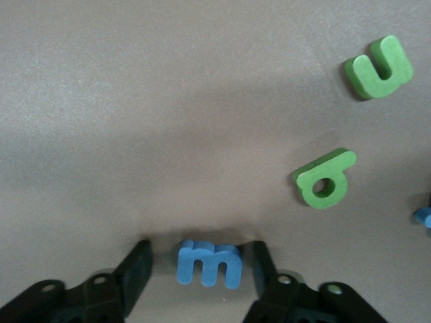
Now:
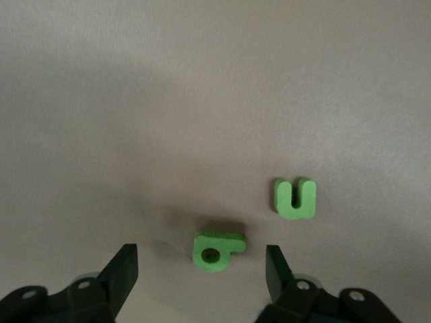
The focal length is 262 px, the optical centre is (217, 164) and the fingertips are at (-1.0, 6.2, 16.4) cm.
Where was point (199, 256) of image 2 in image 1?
[312, 195]
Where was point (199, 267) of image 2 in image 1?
[318, 207]
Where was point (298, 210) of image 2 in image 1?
[391, 78]
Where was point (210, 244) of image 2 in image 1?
[316, 176]
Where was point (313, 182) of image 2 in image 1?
[391, 35]
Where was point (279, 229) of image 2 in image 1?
[380, 116]
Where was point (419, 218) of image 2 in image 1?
out of view
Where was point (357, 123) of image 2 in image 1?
out of view
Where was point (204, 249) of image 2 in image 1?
[313, 185]
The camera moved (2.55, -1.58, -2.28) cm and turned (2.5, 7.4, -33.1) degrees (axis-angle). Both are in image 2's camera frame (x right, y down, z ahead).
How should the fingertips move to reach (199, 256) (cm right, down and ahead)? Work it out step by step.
In image 1: (312, 195)
Lens distortion: small
Without the rotation = (312, 195) rotated by (-2.5, -7.4, 33.1) degrees = (243, 242)
Disparity in x = 243 - 199 = 44 px
Pixels from centre = 243 - 217 = 26 px
Depth = (focal length · move right - pixels from centre · move ahead) / disparity = (262 · 2.55 - 26 · (-2.28)) / 44 = (668.1 - (-59.28)) / 44 = 727.38 / 44 = 16.5 cm
Right of the camera = (x - centre x) · depth / focal length = (199 - 217) · 16.5 / 262 = -1.1 cm
Down from the camera = (y - centre y) · depth / focal length = (256 - 164) · 16.5 / 262 = 5.8 cm
Offset = (right, down, depth) - fingertips = (-1.1, 5.8, 16.5) - (-1.0, 6.2, 16.4) = (-0.1, -0.4, 0.1) cm
Between the fingers? yes
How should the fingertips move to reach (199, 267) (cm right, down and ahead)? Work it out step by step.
In image 1: (318, 207)
Lens distortion: small
Without the rotation = (318, 207) rotated by (-2.5, -7.4, 33.1) degrees = (242, 255)
Disparity in x = 242 - 199 = 43 px
Pixels from centre = 242 - 217 = 25 px
Depth = (focal length · move right - pixels from centre · move ahead) / disparity = (262 · 2.55 - 25 · (-2.28)) / 43 = (668.1 - (-57)) / 43 = 725.1 / 43 = 16.9 cm
Right of the camera = (x - centre x) · depth / focal length = (199 - 217) · 16.9 / 262 = -1.2 cm
Down from the camera = (y - centre y) · depth / focal length = (267 - 164) · 16.9 / 262 = 6.6 cm
Offset = (right, down, depth) - fingertips = (-1.2, 6.6, 16.9) - (-1.0, 6.2, 16.4) = (-0.2, 0.4, 0.5) cm
Between the fingers? yes
